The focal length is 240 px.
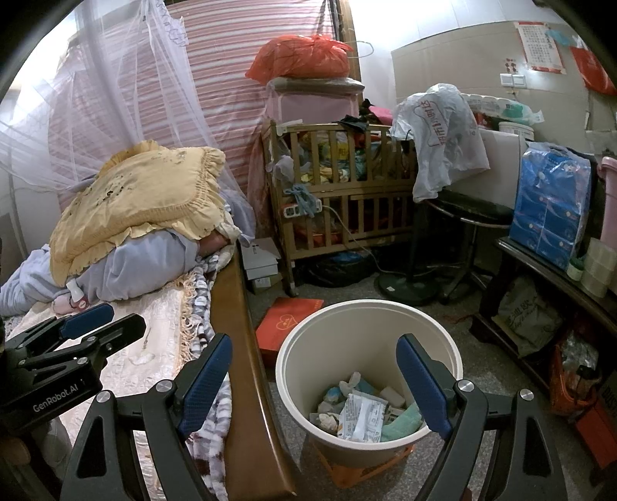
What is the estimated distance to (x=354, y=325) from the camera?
1.408ft

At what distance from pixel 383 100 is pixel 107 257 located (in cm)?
214.5

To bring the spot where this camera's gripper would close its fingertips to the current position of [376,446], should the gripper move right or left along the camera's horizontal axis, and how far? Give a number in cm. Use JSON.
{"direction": "right", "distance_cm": 6.9}

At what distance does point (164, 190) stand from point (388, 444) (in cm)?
66.5

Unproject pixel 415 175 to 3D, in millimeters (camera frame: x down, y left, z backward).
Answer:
(-529, -566, -1123)

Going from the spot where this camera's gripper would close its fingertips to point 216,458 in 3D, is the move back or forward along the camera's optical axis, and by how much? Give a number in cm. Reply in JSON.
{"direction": "forward", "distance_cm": 5.0}

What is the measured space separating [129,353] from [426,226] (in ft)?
4.467

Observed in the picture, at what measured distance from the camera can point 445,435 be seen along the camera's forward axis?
0.194ft

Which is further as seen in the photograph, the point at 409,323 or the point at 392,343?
the point at 392,343

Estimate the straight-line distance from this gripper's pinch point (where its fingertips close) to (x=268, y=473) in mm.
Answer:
182

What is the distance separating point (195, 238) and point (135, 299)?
244mm

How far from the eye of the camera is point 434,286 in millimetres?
1132

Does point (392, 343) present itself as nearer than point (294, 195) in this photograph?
Yes

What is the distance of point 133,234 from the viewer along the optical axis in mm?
447

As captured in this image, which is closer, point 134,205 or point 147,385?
point 147,385

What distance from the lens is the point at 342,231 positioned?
1.172 metres

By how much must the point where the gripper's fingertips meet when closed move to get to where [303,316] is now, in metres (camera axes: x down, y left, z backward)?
(0.134, 0.030, -0.808)

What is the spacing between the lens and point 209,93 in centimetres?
117.0

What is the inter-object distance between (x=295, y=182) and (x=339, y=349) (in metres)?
0.779

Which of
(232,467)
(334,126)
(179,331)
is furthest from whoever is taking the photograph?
(334,126)

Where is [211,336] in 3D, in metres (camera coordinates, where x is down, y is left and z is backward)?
(0.100, 0.156, -0.345)

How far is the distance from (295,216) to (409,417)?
92.3 cm

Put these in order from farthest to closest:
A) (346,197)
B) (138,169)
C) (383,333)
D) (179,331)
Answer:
(346,197), (138,169), (383,333), (179,331)

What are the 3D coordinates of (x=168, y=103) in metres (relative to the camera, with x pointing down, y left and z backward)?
(-0.604, 0.505, -0.569)

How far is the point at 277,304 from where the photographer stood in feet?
3.359

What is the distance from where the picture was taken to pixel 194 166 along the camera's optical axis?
568 millimetres

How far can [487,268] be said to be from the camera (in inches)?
42.17
